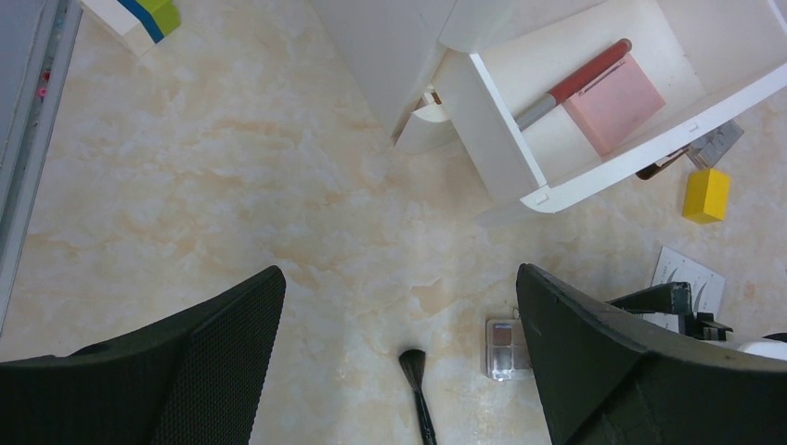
object length the yellow block (inches) ... 2.2
